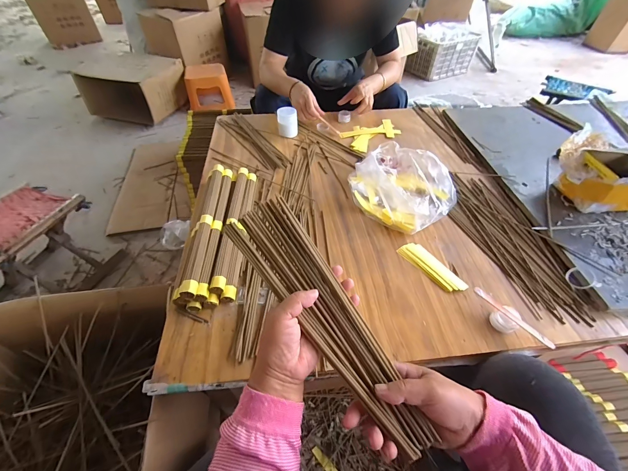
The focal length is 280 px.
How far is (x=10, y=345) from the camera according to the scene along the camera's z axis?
55.3 cm

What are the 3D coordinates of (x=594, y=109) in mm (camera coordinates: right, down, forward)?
(863, -389, 854)

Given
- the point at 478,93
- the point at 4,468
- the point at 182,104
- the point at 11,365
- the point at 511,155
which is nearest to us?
the point at 4,468

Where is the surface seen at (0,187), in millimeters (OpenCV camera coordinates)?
(-1411, -215, 1247)

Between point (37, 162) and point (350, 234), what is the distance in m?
1.69

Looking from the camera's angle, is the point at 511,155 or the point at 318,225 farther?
the point at 511,155

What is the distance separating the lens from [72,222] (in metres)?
1.09

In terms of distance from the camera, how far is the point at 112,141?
5.087 ft

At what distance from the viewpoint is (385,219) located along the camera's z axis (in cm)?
57.3

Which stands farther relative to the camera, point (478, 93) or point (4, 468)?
point (478, 93)

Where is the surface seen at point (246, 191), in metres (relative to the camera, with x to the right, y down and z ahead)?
(-0.149, -0.097, 0.609)

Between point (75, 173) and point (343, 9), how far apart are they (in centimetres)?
144.9

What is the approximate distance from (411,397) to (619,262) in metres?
0.52

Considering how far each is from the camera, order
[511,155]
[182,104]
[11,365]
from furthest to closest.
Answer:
[182,104]
[511,155]
[11,365]

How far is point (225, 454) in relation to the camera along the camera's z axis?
10.12 inches

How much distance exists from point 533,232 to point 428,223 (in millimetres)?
203

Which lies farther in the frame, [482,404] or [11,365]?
[11,365]

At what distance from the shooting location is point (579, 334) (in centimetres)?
43.3

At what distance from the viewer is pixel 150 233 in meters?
1.11

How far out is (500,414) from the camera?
273 mm

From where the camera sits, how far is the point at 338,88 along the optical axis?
110.2cm

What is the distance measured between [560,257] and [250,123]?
81.3cm
